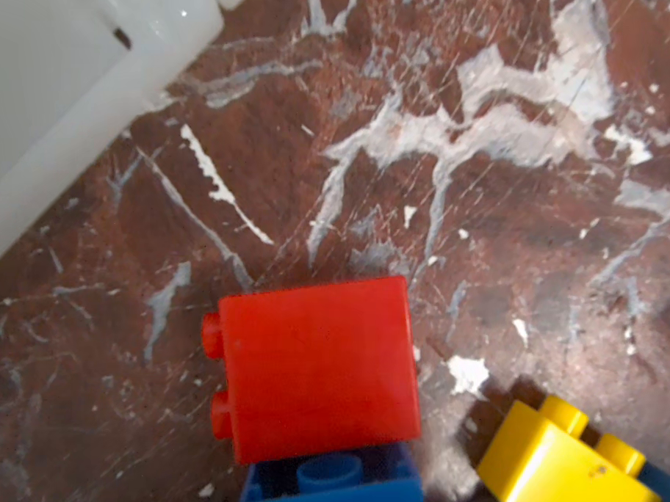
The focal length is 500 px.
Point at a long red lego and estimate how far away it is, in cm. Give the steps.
Position in the image: (316, 346)
Opposite edges: (227, 381), (413, 359)
Apparent size = √((413 − 227)² + (381 − 359)²) = 187 px
Real size ≈ 3.8 cm
Distance = focal length × real size / apparent size = 500 × 3.8 / 187 = 10.2 cm
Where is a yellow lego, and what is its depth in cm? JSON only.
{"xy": [570, 486], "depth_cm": 10.4}
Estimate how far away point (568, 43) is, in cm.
12.1
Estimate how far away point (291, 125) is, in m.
0.115
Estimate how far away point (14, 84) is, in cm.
7.4
